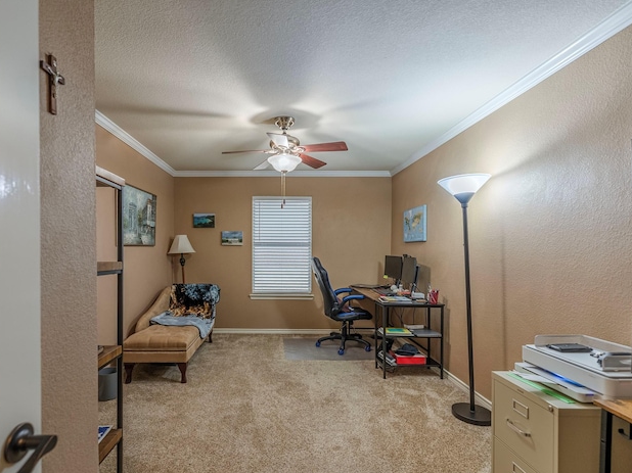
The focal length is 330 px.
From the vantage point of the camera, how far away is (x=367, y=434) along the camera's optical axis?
2.29 meters

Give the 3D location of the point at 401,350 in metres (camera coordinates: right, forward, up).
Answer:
(0.89, 3.48, -1.20)

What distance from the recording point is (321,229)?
5061 mm

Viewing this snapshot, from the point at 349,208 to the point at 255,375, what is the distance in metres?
2.77

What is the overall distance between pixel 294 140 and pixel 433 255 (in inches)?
77.5

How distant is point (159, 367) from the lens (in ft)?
11.6

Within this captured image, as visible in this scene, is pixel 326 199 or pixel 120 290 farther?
pixel 326 199

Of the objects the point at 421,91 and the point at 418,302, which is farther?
the point at 418,302

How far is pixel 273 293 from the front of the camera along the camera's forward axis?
501cm

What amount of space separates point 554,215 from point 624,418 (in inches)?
49.3

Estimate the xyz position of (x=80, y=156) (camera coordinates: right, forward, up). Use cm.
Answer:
(-75, 104, 25)

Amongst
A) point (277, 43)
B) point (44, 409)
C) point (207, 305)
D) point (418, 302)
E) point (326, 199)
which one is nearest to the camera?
point (44, 409)

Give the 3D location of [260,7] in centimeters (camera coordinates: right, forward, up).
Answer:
(-27, 162, 112)

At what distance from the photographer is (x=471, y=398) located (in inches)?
100

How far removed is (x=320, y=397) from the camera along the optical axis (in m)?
2.85

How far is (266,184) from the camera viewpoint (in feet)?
16.4

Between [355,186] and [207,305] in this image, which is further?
[355,186]

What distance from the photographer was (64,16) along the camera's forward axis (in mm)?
957

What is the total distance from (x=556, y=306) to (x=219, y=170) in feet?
14.1

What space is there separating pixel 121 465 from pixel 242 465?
2.23 ft

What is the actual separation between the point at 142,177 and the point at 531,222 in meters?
3.89

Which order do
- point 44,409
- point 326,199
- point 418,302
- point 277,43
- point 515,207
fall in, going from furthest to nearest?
1. point 326,199
2. point 418,302
3. point 515,207
4. point 277,43
5. point 44,409

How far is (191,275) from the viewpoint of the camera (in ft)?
16.2
